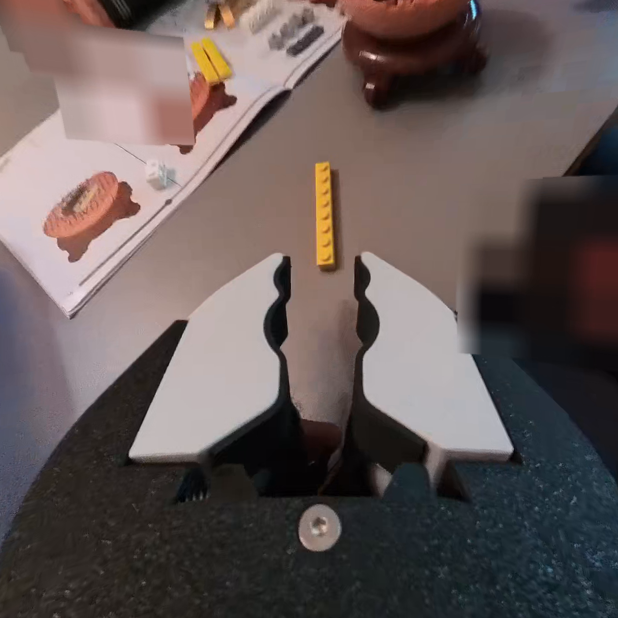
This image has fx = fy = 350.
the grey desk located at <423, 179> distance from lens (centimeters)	17.8
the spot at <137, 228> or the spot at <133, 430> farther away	spot at <137, 228>
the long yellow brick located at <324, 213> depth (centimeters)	17.8
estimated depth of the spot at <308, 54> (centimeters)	23.4
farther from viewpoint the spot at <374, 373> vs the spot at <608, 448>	spot at <608, 448>
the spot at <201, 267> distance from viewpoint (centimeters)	19.2
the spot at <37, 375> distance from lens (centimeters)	19.2
